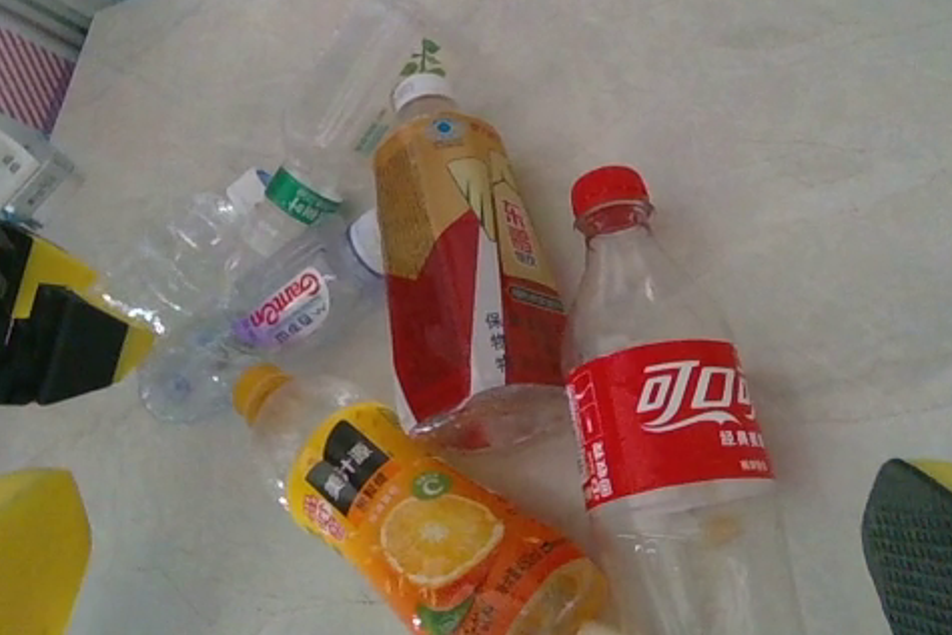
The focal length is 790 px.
is the orange cap @ column 257, row 385 on the left or right of the robot's hand in this shot? -> left
Suppose the orange juice bottle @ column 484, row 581 doesn't move. Would the orange cap @ column 257, row 385 have to travel farther from the camera or closer to the camera to reach it? -> closer
which direction does the orange cap @ column 257, row 385 need to be dragged to reach the orange juice bottle, right or left? -> right
